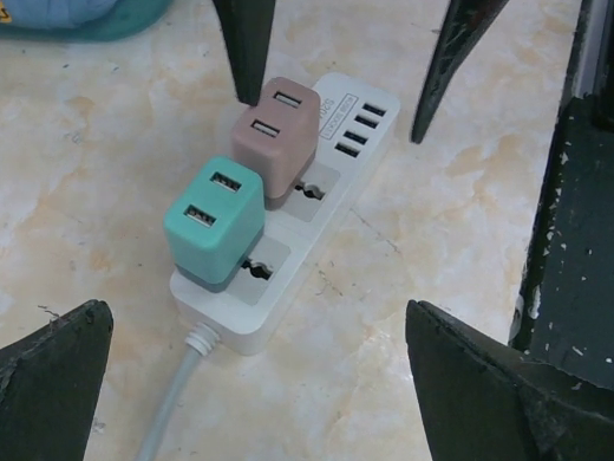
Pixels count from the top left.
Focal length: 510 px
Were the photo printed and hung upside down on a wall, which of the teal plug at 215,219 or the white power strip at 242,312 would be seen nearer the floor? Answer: the teal plug
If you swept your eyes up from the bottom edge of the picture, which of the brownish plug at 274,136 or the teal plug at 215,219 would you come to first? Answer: the teal plug
